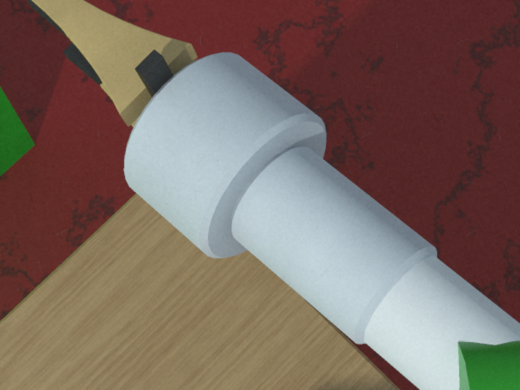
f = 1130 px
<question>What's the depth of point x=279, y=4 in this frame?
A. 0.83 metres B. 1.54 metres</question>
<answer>B</answer>
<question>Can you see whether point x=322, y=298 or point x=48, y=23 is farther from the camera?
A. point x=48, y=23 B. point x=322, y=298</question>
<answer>A</answer>
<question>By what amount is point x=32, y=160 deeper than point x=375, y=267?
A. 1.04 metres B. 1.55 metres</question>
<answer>A</answer>
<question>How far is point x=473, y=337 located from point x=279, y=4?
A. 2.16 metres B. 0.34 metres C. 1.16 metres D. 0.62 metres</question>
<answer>C</answer>
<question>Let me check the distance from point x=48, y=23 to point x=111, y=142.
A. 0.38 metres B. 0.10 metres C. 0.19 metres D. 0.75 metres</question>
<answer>C</answer>
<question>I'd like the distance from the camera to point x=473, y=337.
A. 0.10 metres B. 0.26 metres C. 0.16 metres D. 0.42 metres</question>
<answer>D</answer>
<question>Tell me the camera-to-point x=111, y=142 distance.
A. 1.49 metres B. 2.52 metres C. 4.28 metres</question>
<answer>A</answer>
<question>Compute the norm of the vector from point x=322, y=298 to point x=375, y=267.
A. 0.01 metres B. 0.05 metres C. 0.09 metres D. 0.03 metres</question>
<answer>D</answer>
